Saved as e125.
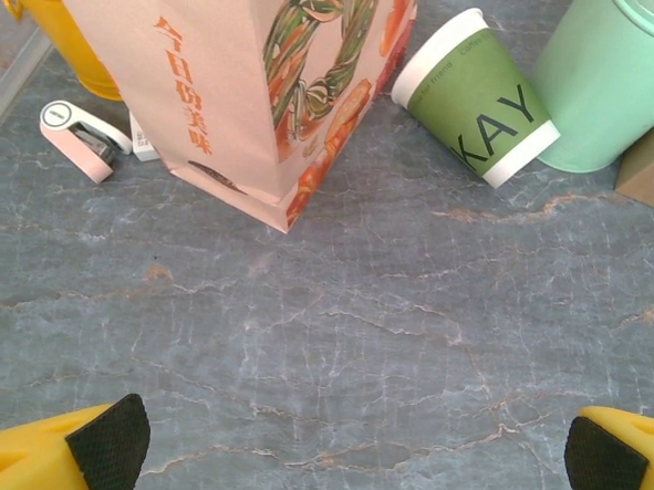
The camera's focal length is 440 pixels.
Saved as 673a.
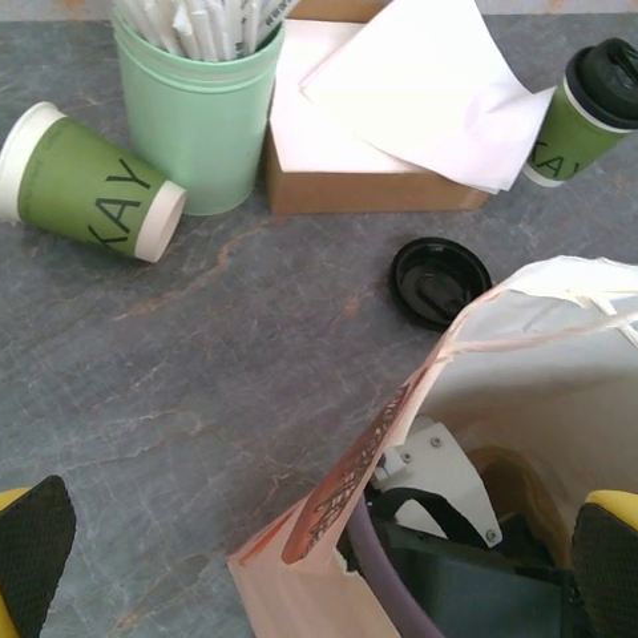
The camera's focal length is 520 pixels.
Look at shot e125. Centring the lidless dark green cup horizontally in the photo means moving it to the left.
